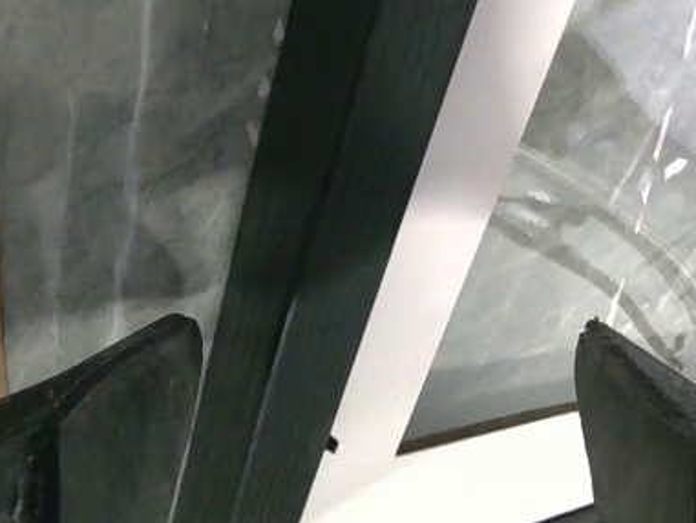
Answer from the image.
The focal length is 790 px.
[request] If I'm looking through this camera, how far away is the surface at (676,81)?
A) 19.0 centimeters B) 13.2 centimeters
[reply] A
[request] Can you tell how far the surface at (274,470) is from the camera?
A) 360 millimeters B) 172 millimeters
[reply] B
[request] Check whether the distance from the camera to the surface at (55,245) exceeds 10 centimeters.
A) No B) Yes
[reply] B
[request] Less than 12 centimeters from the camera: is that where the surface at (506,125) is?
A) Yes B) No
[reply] B
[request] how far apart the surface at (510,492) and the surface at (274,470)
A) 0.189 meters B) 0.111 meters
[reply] B
